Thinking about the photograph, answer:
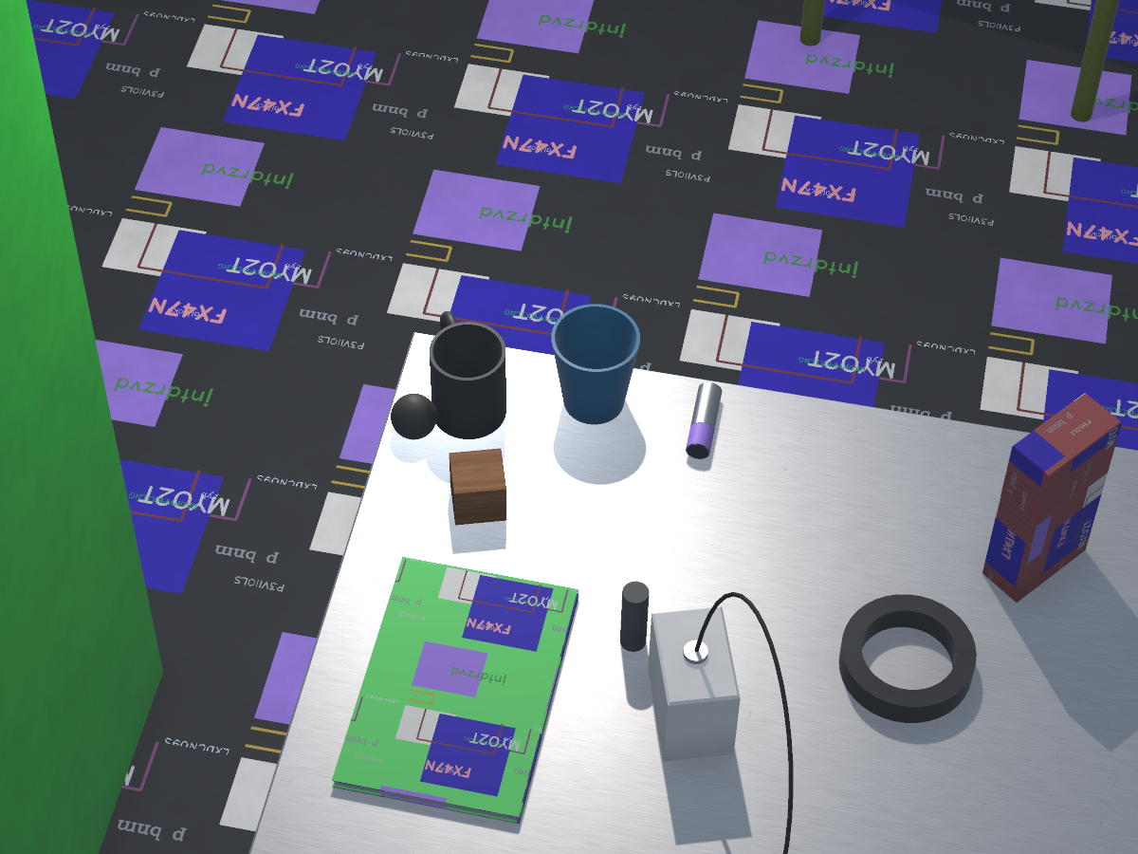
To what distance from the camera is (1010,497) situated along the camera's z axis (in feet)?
6.758

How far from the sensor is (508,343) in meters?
3.185

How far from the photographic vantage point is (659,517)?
218.7cm

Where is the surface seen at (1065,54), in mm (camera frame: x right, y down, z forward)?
(674, -505, 3514)

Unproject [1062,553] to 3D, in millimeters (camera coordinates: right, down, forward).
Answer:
(407, 104, 2136)

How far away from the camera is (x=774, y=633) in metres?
2.115

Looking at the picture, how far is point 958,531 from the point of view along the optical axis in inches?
85.87

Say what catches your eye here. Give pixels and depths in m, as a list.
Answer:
- ball (413, 416): 2.206 m
- battery (704, 420): 2.226 m

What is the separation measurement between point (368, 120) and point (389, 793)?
1.573m

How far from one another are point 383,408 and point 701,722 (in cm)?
119.3

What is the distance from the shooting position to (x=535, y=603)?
211.9 cm

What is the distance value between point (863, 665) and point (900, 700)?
1.67 inches

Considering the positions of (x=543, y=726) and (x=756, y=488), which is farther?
(x=756, y=488)

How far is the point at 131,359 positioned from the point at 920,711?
1.412m

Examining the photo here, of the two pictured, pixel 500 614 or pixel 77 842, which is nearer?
pixel 500 614

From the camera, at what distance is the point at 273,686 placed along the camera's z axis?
2.871 metres

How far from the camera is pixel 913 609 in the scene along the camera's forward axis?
82.76 inches
